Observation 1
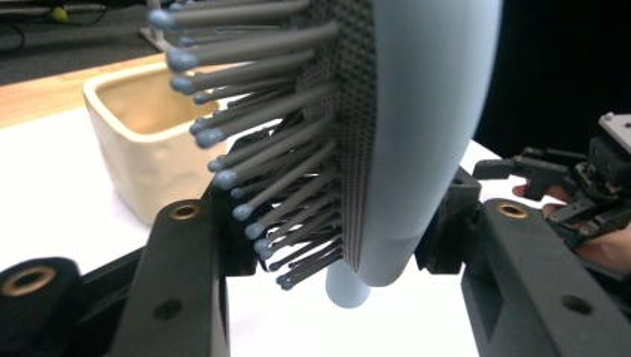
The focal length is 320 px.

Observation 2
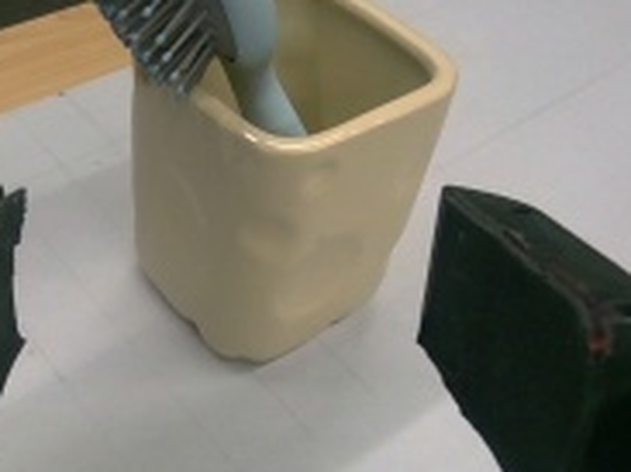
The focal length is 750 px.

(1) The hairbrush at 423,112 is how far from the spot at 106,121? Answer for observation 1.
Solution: Approximately 22 cm.
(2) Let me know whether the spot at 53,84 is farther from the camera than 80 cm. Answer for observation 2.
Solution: No.
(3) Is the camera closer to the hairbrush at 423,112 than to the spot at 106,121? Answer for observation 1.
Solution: Yes.
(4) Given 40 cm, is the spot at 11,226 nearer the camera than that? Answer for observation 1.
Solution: Yes.
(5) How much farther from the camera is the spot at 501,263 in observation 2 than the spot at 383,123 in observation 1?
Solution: 4 cm.
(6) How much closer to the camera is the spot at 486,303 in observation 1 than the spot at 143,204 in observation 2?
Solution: 19 cm.
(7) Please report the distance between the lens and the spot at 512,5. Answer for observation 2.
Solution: Approximately 51 cm.
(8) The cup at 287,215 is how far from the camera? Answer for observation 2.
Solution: Approximately 22 cm.
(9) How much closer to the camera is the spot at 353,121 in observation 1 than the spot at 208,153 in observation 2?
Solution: 16 cm.
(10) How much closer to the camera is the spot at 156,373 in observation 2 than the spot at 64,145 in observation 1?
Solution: 5 cm.
